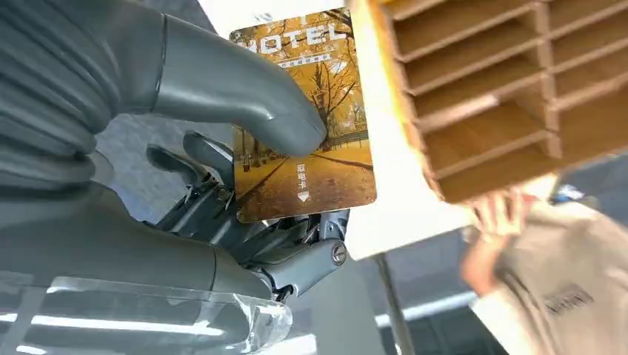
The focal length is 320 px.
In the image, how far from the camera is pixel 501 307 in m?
0.679

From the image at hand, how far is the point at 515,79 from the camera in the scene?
10.01 inches

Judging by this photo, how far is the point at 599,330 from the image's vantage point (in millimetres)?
627
